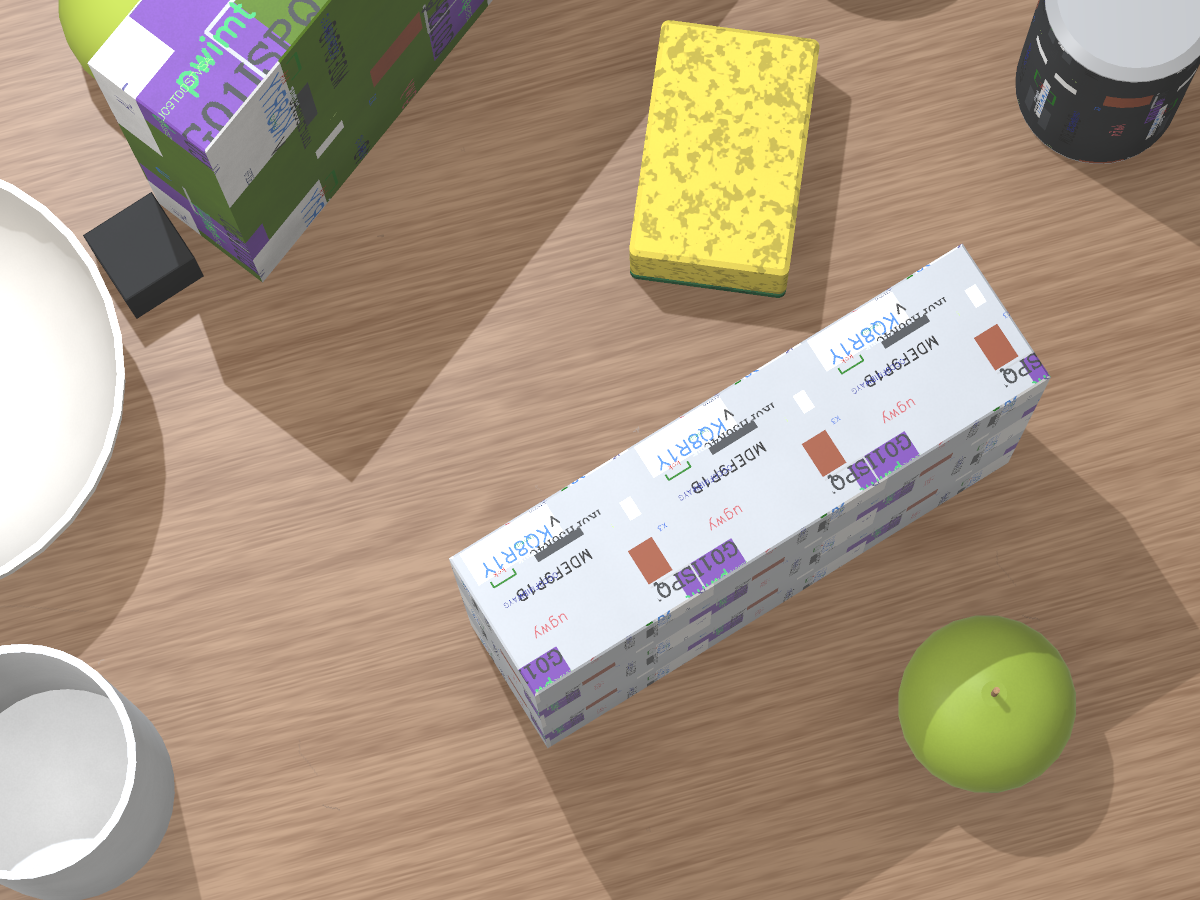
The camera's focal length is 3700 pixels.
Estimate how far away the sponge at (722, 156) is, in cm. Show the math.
Actual size: about 10.2 cm
Edge pixels: (705, 287), (740, 29)
Size in pixels = sqrt((740 - 705)^2 + (287 - 29)^2) = 260 px
Distance from the camera = focal length * actual size / size in pixels = 3700 * 10.2 / 260 = 145.2 cm
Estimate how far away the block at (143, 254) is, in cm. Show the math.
Actual size: about 4.0 cm
Edge pixels: (117, 213), (170, 296)
Size in pixels = sqrt((170 - 117)^2 + (296 - 213)^2) = 98 px
Distance from the camera = focal length * actual size / size in pixels = 3700 * 4.0 / 98 = 151.0 cm
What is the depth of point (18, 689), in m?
1.422
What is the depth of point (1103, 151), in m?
1.461
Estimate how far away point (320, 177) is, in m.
1.448
